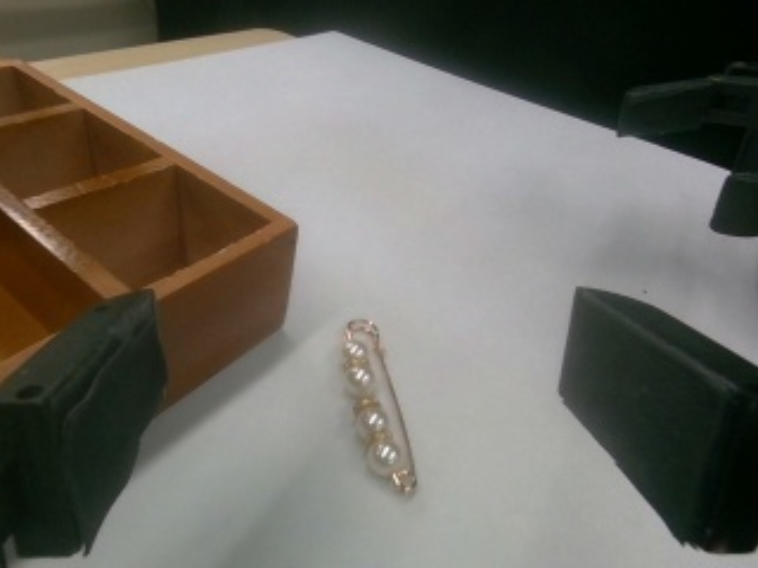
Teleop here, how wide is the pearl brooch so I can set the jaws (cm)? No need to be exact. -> 2 centimeters
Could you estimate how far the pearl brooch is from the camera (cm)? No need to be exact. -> 18 centimeters
